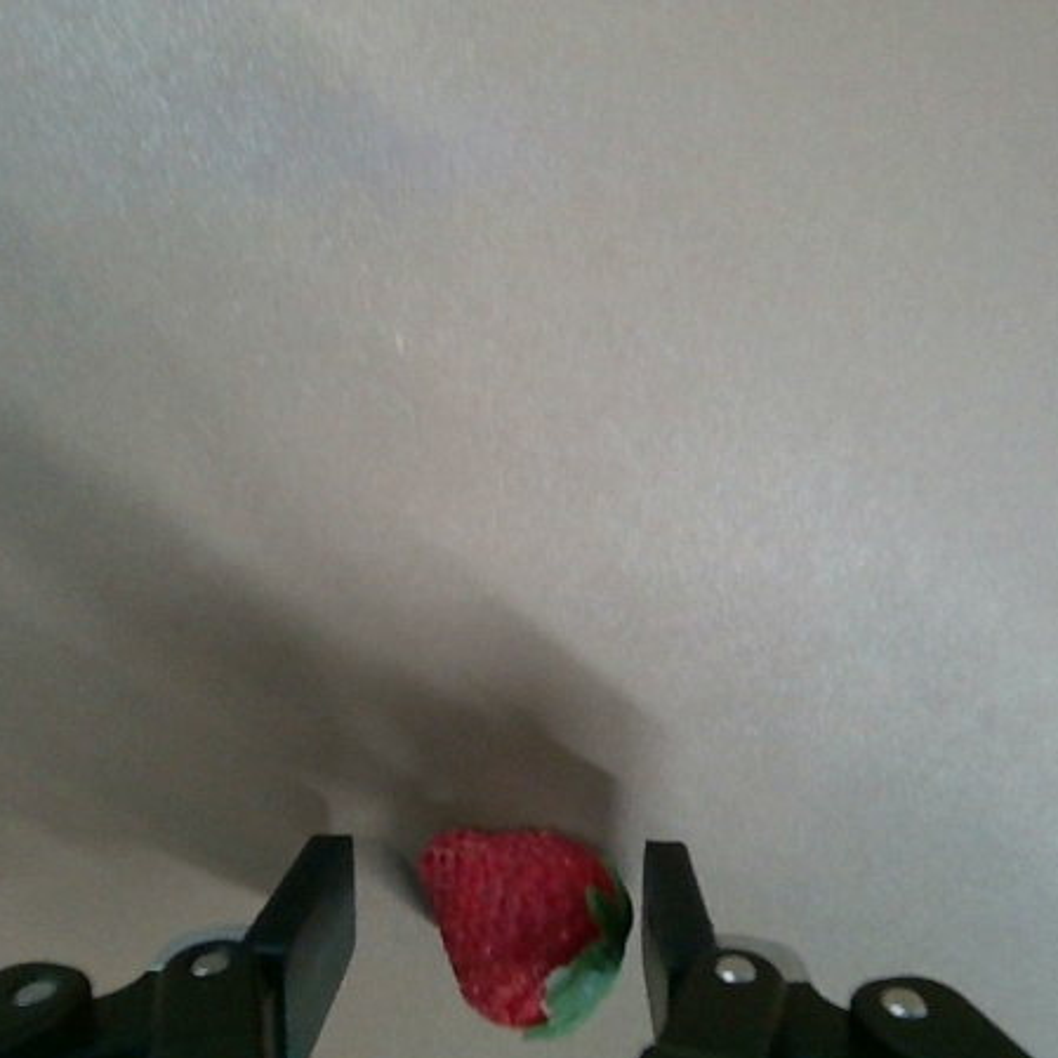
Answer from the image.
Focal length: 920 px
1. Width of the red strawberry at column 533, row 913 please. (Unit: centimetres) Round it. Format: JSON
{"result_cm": 3}
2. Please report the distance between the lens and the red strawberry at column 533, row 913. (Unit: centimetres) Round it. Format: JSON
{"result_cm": 14}
